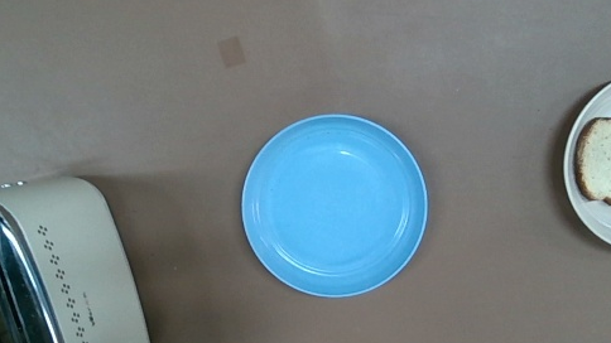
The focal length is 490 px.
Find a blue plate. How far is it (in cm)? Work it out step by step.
Position in the image: (335, 189)
Endpoints: (243, 206), (427, 206)
Apparent size = 427 - 243 = 184 px
Actual size ≈ 19.9 cm
Depth = focal length × actual size / apparent size = 490 × 19.9 / 184 = 53.0 cm
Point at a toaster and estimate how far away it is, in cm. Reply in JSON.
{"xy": [20, 265], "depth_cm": 37.6}
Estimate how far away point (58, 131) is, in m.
0.55
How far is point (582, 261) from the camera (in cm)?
55.0
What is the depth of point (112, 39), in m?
0.54
